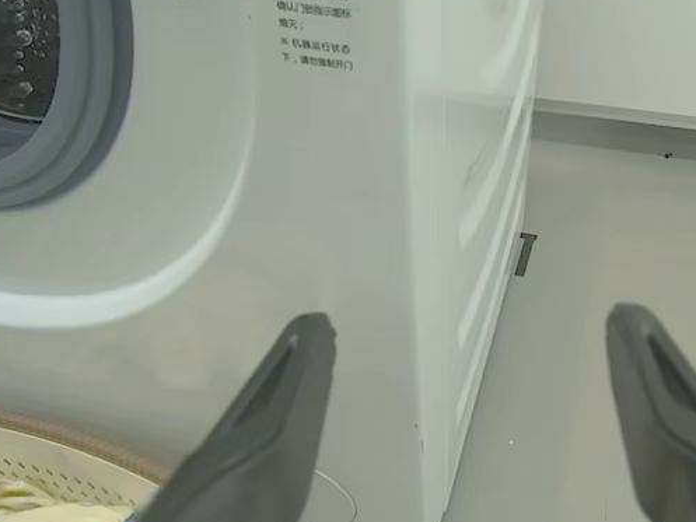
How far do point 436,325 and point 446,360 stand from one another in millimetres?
59

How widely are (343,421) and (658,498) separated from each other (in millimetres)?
346

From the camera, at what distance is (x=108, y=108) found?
346 millimetres

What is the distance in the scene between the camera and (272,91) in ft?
0.932

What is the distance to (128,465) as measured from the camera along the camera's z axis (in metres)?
0.486

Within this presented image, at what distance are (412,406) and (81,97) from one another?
0.747 feet

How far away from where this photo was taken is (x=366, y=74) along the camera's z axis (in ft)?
0.866

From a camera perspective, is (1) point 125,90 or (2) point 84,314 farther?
(2) point 84,314

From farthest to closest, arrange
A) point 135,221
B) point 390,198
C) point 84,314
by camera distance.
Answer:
point 84,314, point 135,221, point 390,198

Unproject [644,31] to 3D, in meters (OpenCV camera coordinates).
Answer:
(0.368, -0.288, 0.822)

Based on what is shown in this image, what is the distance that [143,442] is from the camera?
52.4 cm

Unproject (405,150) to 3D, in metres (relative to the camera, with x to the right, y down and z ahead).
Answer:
(0.023, -0.044, 0.281)

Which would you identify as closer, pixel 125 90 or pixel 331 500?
pixel 125 90

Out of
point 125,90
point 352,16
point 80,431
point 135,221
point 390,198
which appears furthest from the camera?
point 80,431

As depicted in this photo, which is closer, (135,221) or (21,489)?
(135,221)

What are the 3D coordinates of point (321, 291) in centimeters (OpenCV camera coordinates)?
(-1.2, 1.5, 35.3)

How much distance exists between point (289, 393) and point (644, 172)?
930 millimetres

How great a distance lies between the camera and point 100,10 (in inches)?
12.09

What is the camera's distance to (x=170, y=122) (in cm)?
34.1

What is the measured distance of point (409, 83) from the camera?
263 mm

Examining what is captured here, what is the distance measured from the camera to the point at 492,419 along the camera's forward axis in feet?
2.102

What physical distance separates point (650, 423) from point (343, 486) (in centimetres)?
41.4

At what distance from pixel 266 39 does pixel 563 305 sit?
1.825 ft
